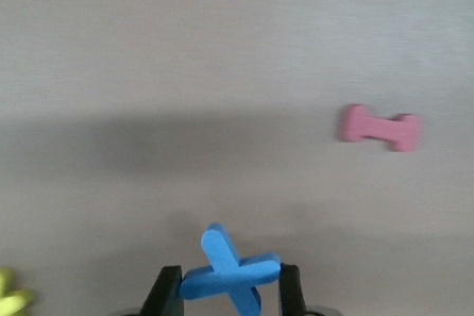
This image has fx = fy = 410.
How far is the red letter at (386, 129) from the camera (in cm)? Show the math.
True size ≈ 3.8 cm
Edge pixels: (338, 120), (420, 136)
Size in pixels = √((420 − 338)² + (136 − 120)²) = 84 px
Depth = focal length × true size ÷ size in pixels = 410 × 3.8 ÷ 84 = 18.5 cm
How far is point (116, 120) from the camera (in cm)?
19.3
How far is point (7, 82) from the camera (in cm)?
19.3
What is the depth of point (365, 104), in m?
0.187
